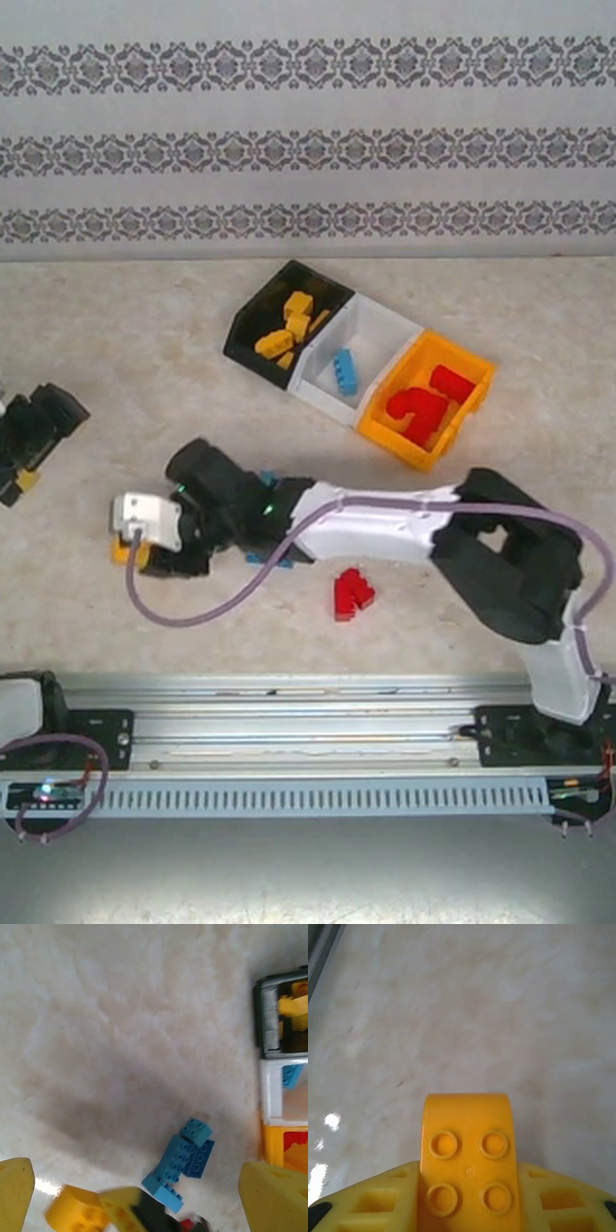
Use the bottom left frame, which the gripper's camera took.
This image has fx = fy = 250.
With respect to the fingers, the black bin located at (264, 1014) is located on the right.
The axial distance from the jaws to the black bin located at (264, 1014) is 12.2 inches.
